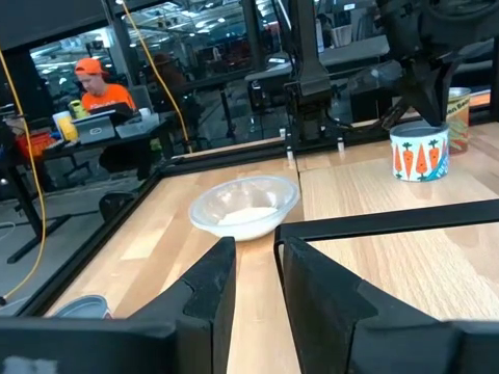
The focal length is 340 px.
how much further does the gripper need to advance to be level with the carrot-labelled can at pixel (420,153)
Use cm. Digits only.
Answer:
28.6
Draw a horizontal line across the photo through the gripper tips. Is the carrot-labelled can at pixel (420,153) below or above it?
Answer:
above
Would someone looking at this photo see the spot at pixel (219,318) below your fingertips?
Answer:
yes
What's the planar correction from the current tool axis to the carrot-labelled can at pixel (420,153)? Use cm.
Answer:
21.5 right, 3.7 down
